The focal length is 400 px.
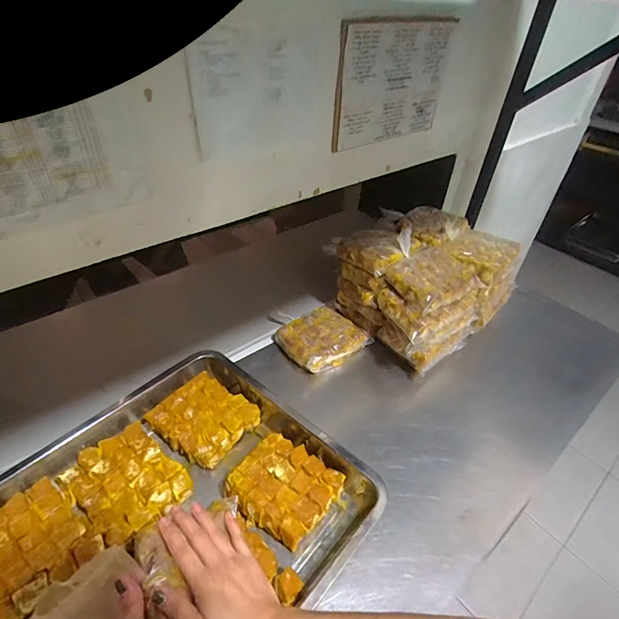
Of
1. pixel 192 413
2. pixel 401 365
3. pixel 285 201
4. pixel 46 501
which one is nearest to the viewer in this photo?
pixel 46 501

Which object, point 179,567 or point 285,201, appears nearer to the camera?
point 179,567

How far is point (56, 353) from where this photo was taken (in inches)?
30.21

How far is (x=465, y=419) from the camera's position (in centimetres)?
67.5

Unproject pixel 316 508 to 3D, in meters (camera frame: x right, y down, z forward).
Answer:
(0.008, 0.256, 0.517)

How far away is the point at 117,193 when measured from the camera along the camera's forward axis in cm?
49.0

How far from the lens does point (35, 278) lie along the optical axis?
19.17 inches

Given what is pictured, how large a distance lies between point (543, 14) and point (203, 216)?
75.7cm

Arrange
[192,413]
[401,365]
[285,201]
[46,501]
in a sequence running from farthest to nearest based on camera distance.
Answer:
1. [401,365]
2. [285,201]
3. [192,413]
4. [46,501]

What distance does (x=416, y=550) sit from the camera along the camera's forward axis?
517mm

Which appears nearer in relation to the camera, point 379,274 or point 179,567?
point 179,567

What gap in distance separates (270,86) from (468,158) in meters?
0.604

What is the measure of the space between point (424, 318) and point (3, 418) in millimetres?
741

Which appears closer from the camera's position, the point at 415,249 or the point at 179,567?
the point at 179,567

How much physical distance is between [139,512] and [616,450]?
1653mm

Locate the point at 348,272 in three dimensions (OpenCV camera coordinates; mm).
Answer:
(75, -72, 776)

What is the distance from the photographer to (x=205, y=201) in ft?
1.891

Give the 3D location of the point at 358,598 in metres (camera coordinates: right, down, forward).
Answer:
(0.058, 0.339, 0.472)

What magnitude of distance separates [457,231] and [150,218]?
0.602 m

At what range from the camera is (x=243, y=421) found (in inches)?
24.02

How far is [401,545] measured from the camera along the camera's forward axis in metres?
0.521

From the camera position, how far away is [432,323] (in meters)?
0.678

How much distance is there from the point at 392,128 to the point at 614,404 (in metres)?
1.386
